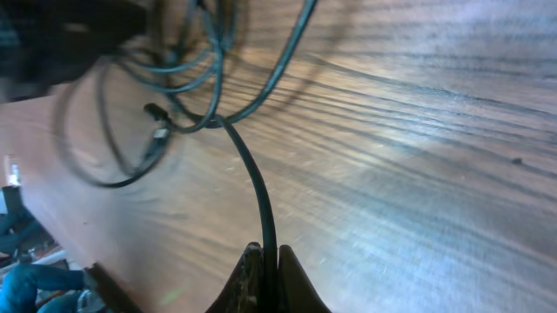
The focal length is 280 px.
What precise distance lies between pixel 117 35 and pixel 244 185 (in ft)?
0.48

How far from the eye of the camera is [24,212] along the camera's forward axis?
0.75m

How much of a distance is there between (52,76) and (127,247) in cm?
28.8

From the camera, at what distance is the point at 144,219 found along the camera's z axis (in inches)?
13.40

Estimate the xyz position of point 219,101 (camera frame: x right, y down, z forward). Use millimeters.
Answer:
(-44, -42, 221)

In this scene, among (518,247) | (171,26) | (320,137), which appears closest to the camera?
(518,247)

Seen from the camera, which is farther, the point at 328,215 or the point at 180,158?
the point at 180,158

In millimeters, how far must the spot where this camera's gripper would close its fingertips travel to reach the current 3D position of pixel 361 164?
90

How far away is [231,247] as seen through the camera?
25.1 centimetres

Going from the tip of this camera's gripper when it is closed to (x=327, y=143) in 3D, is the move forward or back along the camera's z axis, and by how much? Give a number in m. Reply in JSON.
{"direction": "forward", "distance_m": 0.079}

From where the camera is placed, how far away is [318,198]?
0.19m

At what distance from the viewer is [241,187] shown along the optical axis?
22.8 centimetres

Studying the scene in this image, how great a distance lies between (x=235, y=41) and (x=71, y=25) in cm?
9.6

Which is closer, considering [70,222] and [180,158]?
[180,158]

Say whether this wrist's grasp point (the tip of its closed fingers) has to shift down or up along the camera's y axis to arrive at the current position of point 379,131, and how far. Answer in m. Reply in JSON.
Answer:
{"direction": "up", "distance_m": 0.048}

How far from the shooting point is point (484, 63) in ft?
0.40

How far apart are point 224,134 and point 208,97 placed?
3.3 centimetres

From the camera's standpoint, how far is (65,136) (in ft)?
1.46

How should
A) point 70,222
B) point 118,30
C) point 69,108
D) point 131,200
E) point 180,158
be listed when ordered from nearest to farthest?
point 118,30 < point 180,158 < point 131,200 < point 69,108 < point 70,222

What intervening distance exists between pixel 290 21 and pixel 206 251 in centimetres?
21.9

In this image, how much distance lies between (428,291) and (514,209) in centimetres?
6.4

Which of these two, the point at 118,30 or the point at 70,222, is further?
the point at 70,222

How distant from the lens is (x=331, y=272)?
7.60 inches

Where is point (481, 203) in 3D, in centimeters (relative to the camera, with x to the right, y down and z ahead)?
(9.8, 2.3, 13.3)

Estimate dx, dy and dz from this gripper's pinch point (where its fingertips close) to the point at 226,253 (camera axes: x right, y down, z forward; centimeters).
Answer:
(-4.5, 5.5, 16.2)

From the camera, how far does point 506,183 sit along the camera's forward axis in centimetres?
12.5

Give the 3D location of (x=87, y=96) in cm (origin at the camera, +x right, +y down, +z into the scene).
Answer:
(-24.6, -7.7, 36.5)
